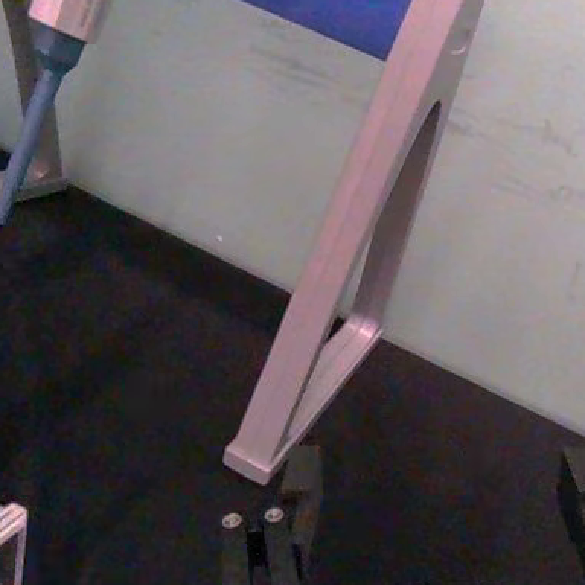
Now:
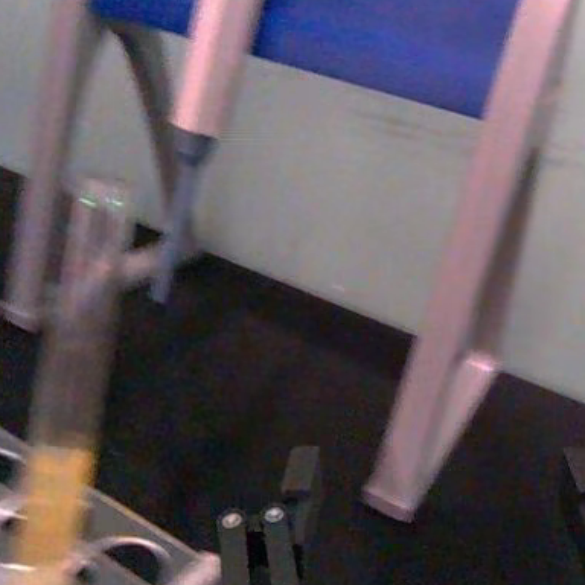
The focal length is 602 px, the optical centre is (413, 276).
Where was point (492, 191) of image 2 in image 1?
[388, 139]
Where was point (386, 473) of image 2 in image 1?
[251, 433]
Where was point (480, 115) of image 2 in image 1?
[384, 56]
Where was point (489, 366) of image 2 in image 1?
[368, 331]
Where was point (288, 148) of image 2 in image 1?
[174, 78]
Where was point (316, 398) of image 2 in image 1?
[178, 351]
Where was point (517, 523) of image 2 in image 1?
[382, 491]
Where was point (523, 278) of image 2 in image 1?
[413, 244]
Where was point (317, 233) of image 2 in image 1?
[199, 176]
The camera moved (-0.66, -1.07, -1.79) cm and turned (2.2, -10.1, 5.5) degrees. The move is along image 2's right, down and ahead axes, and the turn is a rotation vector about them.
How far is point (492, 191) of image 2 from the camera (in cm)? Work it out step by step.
Same point in image 1: (388, 139)
Lens distortion: small
Without the rotation = (388, 139) rotated by (-2.2, 10.1, -5.5) degrees = (482, 160)
Disparity in y = 160 - 191 = -31 px
Pixels from centre = 160 - 276 = -116 px
Depth = (focal length * move down - pixels from centre * move ahead) / disparity = (602 * (-1.07) - (-116) * (-1.79)) / (-31) = (-644.14 - 207.64) / (-31) = -851.78 / (-31) = 27.5 cm
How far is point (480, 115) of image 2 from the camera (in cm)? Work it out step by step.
Same point in image 1: (384, 56)
Lens distortion: small
Without the rotation = (384, 56) rotated by (-2.2, 10.1, -5.5) degrees = (470, 80)
Disparity in y = 80 - 115 = -35 px
Pixels from centre = 80 - 276 = -196 px
Depth = (focal length * move down - pixels from centre * move ahead) / disparity = (602 * (-1.07) - (-196) * (-1.79)) / (-35) = (-644.14 - 350.84) / (-35) = -994.98 / (-35) = 28.4 cm
